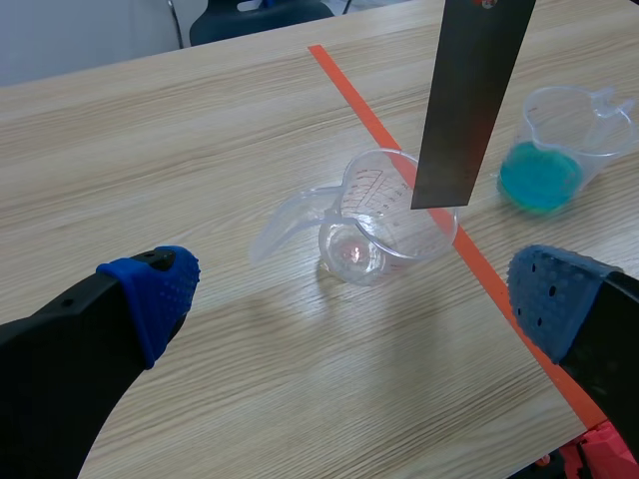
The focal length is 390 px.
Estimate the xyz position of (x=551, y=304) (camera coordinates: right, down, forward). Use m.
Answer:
(0.055, 0.014, 0.094)

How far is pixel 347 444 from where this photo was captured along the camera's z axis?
275mm

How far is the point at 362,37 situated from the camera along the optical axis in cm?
55.7

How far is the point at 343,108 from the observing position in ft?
1.54

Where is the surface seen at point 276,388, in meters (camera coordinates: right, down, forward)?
(-0.035, 0.107, 0.294)

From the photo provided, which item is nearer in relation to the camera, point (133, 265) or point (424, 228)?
point (133, 265)

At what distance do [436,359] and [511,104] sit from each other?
34.7 centimetres

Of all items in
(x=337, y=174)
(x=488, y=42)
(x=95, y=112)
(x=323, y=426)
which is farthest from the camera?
(x=95, y=112)

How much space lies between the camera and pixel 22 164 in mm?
411

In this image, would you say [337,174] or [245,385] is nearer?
[245,385]

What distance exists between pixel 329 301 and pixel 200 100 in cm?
30.6

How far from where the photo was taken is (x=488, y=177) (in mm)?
414

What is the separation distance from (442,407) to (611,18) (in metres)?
0.66

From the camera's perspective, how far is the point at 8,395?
0.06 metres

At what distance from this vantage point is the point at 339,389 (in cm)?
29.5

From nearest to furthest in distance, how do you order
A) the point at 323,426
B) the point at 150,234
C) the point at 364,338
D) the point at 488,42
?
the point at 488,42 → the point at 323,426 → the point at 364,338 → the point at 150,234

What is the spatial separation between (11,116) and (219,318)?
1.211 feet

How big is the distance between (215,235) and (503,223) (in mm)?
278

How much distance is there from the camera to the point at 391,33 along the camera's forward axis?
0.56m

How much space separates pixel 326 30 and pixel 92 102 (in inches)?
13.02

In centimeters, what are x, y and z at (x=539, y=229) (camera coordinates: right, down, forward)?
(21.0, -1.7, 37.8)

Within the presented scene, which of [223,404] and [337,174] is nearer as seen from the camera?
[223,404]

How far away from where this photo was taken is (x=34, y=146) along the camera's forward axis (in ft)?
1.39
